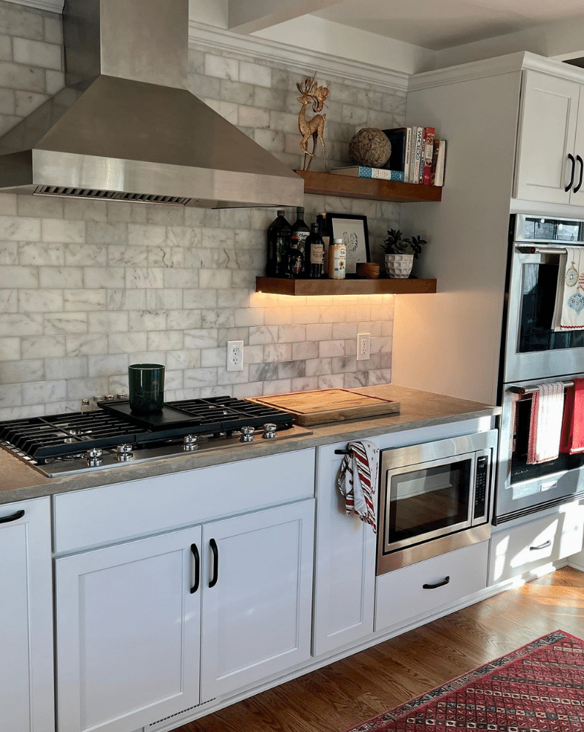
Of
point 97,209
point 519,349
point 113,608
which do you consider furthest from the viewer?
point 519,349

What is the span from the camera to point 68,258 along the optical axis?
262 centimetres

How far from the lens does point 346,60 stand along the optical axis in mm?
3236

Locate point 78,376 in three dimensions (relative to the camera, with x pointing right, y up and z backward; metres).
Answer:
(-0.78, -0.04, -2.69)

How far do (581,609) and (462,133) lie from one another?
7.31ft

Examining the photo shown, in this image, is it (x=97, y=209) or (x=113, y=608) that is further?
(x=97, y=209)

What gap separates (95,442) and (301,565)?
0.87 meters

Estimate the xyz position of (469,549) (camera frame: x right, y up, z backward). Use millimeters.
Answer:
(774, -801, -3217)

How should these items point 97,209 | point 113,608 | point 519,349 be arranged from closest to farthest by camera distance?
1. point 113,608
2. point 97,209
3. point 519,349

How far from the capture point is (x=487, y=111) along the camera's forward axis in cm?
316

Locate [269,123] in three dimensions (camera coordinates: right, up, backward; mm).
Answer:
(-96, 1015, -3080)

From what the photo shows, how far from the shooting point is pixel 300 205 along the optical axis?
2.58m

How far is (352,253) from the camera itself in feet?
11.1

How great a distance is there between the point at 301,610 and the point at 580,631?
1.35 meters

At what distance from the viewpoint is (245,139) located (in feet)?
8.20

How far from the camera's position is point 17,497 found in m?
1.93

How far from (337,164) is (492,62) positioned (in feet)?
2.53

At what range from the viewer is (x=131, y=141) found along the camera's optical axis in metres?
2.16

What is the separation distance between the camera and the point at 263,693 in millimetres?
2641

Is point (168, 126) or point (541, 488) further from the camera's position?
point (541, 488)

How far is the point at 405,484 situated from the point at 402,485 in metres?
0.02

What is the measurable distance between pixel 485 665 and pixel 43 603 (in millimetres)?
1753

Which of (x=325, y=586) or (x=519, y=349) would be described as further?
(x=519, y=349)
